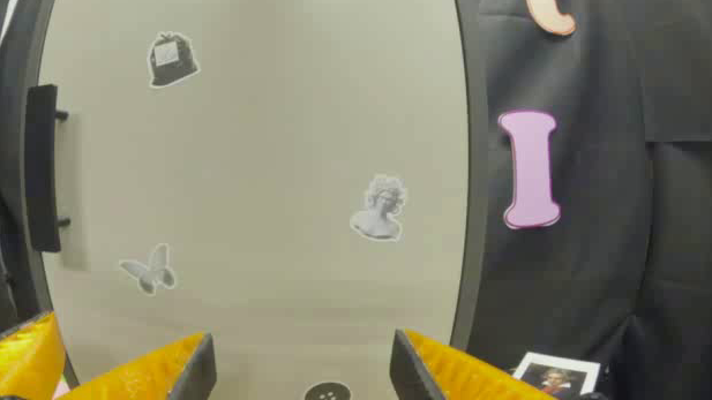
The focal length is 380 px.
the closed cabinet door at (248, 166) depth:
25.9 centimetres.
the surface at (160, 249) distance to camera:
26.0 centimetres.
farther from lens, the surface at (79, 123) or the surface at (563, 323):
The surface at (563, 323).
